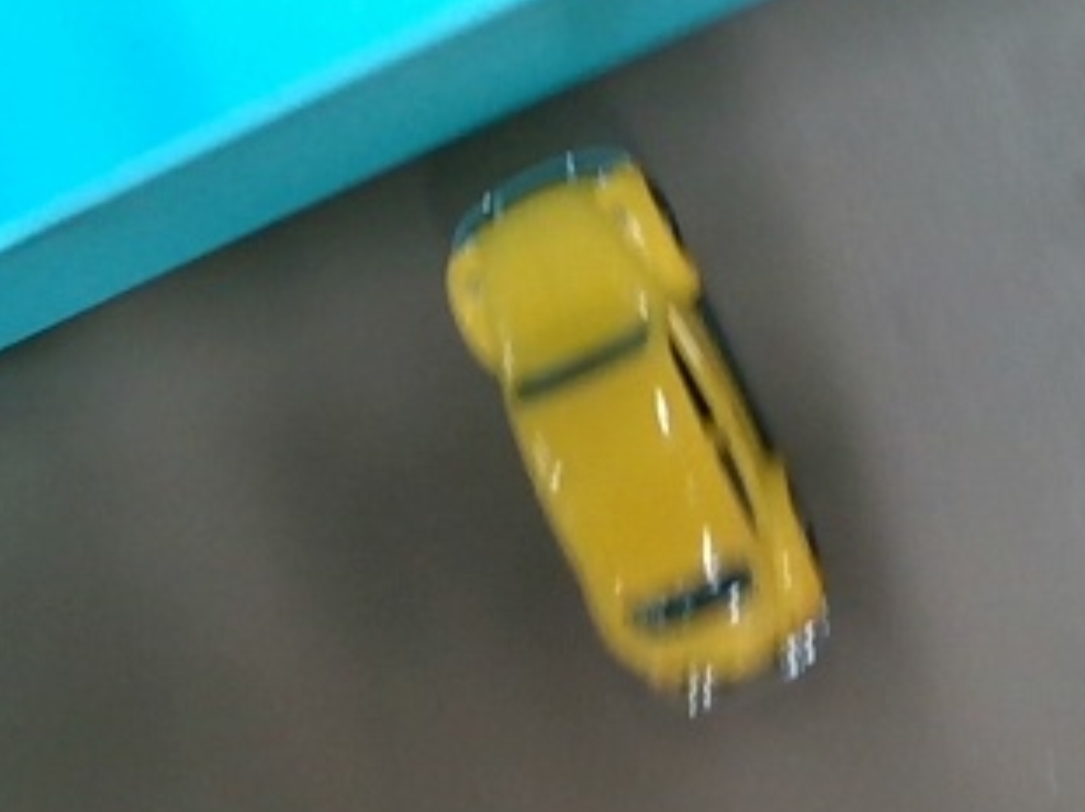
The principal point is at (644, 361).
What are the camera-frame x, y, z coordinates of the car, in millimetres? The axes are x right, y down, z forward. (-2, 13, 258)
